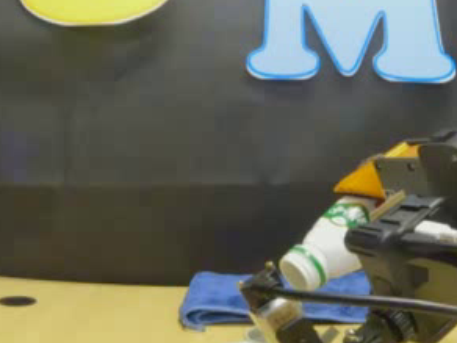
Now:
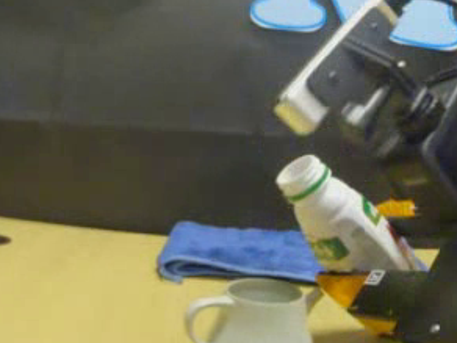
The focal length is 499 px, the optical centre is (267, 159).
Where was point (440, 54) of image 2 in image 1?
[434, 87]
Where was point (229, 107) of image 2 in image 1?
[234, 159]
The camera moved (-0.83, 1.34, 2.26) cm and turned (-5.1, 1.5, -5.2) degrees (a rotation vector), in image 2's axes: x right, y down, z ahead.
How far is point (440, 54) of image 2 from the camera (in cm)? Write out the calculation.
Same point in image 1: (434, 87)
Lens distortion: too large to triangulate
Estimated depth ~ 79.7 cm
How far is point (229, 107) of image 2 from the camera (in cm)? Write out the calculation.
Same point in image 1: (234, 159)
Lens distortion: too large to triangulate
Estimated depth ~ 77.3 cm
